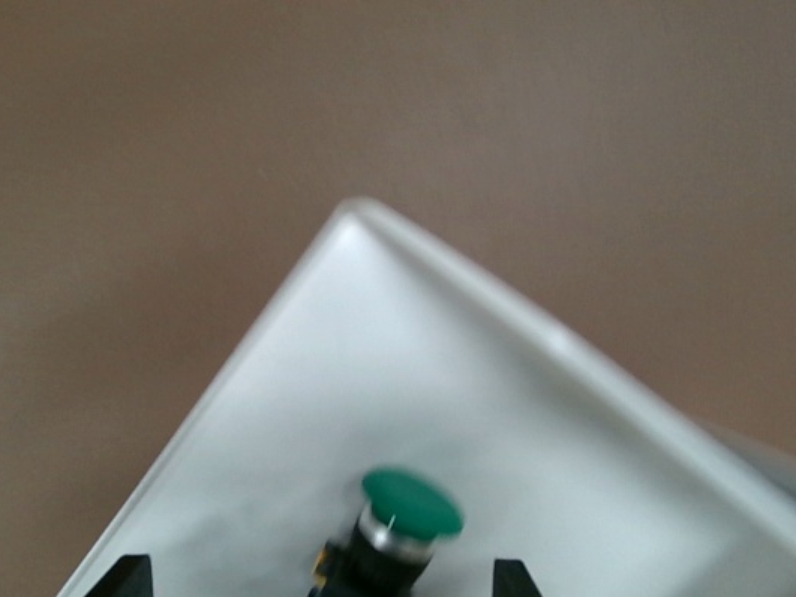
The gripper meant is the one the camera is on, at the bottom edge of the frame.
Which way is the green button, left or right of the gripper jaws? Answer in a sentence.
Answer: Relative to the end effector, the green button falls on the right.
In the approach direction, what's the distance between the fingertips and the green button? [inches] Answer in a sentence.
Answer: The approach-axis offset between the TCP and the green button is 3.5 in.
